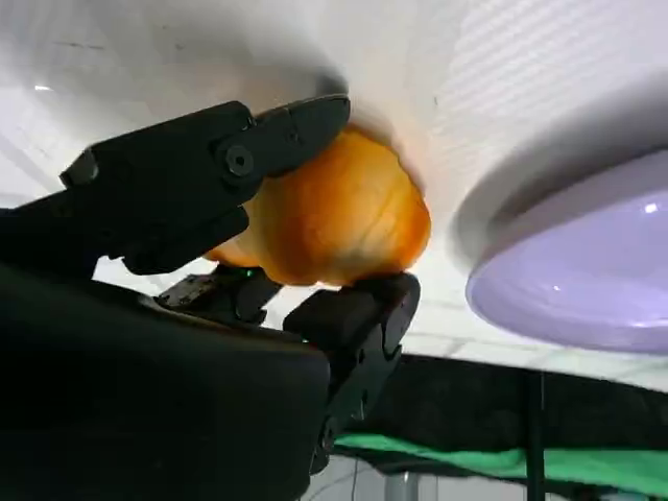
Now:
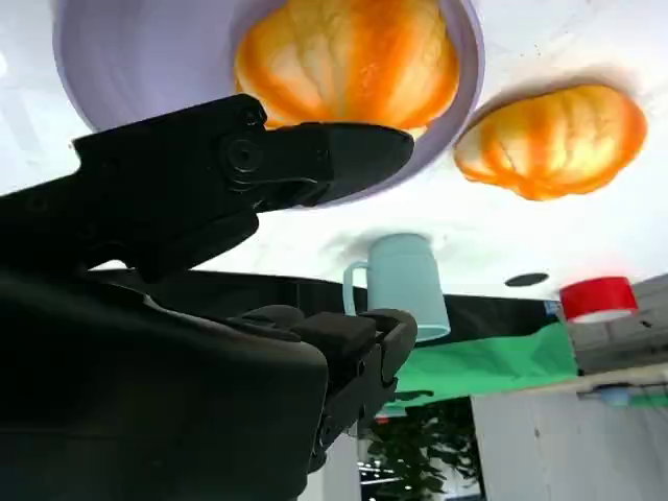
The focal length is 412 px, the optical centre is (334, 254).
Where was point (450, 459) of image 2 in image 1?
out of view
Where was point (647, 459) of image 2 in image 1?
out of view
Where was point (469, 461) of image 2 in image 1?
out of view
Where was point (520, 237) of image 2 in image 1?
out of view
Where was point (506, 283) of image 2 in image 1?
out of view
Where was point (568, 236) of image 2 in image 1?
out of view
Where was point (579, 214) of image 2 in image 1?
out of view
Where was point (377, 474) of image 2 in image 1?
out of view
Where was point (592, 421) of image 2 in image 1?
out of view
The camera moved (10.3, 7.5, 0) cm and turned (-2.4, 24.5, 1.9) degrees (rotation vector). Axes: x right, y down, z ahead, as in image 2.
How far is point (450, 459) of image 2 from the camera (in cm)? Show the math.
In image 1: out of view, so can't triangulate
Depth by eye ~ 399.2 cm
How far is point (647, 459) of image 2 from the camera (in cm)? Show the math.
In image 1: out of view, so can't triangulate
Depth by eye ~ 229.6 cm
